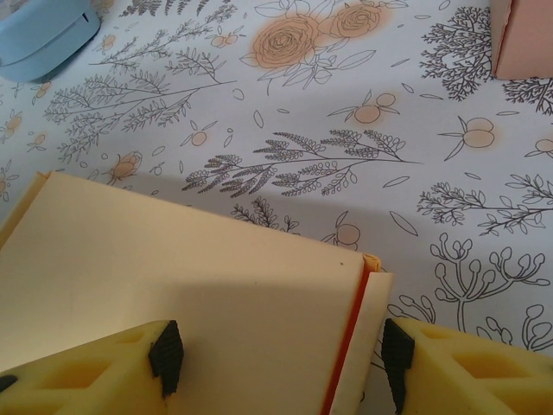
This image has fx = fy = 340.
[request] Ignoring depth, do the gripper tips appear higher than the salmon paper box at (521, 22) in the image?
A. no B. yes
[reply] A.
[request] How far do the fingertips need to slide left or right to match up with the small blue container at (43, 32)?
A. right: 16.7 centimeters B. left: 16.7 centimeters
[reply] B.
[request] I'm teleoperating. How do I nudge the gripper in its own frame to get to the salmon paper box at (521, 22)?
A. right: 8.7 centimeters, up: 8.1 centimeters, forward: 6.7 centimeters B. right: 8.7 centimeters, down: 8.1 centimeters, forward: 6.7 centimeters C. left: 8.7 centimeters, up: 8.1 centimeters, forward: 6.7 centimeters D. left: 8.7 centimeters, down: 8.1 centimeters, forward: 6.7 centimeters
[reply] A.
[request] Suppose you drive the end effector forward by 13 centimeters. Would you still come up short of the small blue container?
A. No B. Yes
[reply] B.
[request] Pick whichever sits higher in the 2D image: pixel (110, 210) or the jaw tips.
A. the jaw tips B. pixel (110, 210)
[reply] B.
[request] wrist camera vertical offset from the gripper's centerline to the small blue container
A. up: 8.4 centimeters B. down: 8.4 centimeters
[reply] A.
